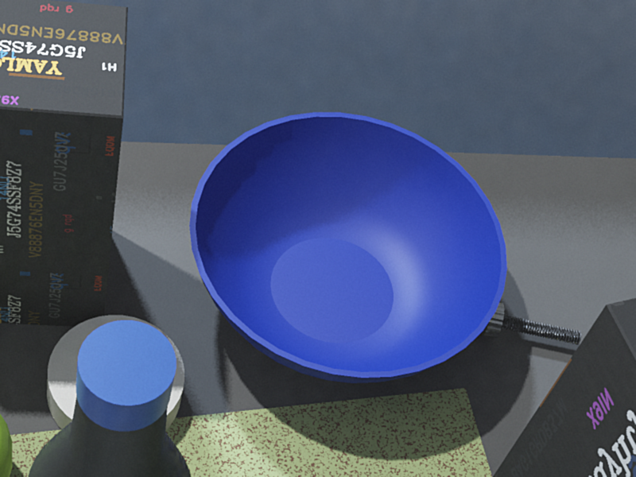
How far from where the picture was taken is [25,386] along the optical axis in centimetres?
65.6

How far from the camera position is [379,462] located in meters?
0.665

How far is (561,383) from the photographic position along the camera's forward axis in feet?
1.756

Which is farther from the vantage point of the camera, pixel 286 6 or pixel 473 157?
pixel 286 6

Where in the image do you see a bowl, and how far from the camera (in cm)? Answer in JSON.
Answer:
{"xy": [347, 246], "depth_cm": 73.5}

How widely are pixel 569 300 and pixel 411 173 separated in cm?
11.4

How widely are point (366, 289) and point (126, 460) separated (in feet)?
1.005

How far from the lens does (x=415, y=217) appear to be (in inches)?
28.96

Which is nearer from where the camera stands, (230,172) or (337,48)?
(230,172)

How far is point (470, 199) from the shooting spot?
2.343ft

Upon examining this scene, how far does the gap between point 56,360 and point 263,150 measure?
16.0cm

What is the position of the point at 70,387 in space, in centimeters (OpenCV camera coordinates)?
(-11.8, 7.1, 63.7)

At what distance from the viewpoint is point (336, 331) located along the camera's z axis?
70.2 centimetres

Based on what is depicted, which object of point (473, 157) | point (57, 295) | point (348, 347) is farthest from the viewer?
point (473, 157)

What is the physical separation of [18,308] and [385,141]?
216 millimetres

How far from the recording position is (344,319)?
0.707 meters

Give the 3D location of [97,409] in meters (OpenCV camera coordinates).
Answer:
(-0.067, 0.052, 0.407)

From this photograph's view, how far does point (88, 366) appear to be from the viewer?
1.331 ft
